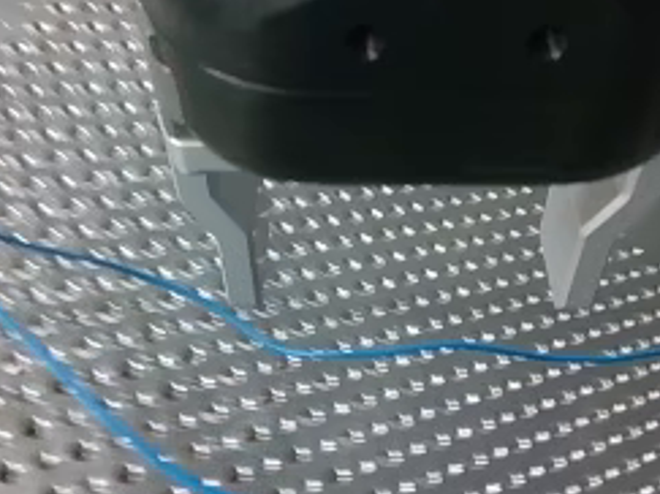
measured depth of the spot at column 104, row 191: 40.0 cm
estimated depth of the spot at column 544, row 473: 40.1 cm
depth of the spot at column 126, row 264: 38.2 cm
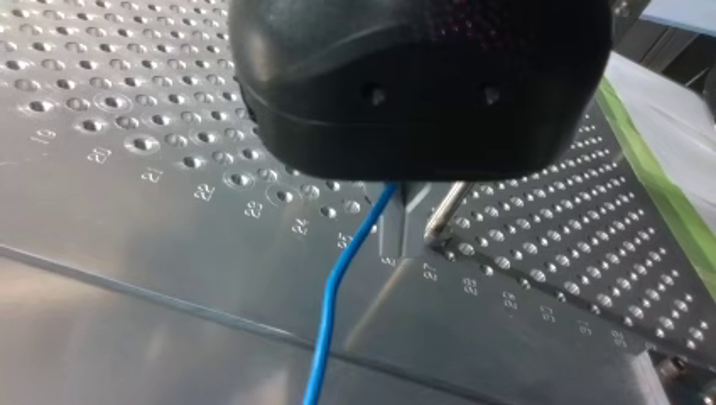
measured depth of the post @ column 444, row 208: 22.8 cm
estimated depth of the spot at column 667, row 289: 29.7 cm
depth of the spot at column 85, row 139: 19.7 cm
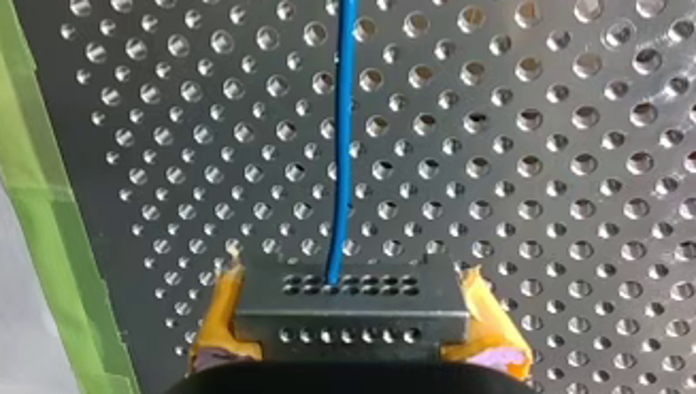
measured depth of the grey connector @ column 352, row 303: 11.3 cm
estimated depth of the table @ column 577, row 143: 25.0 cm
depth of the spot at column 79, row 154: 30.9 cm
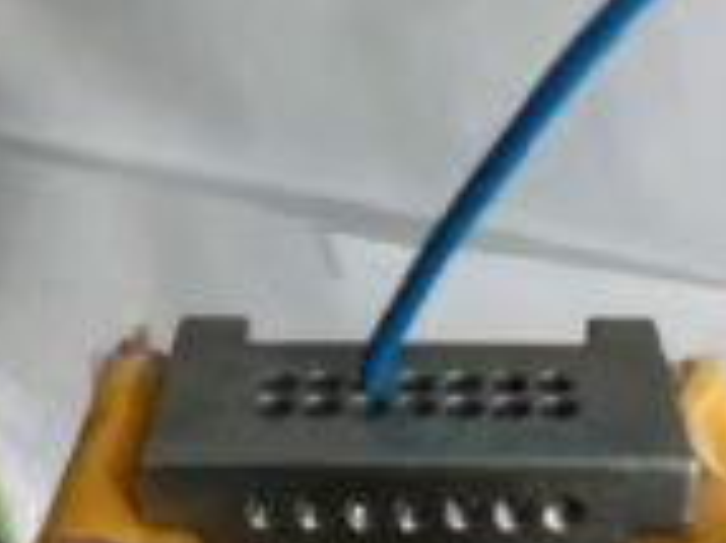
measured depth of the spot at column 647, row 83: 37.9 cm
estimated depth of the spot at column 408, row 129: 42.8 cm
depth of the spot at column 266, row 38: 43.9 cm
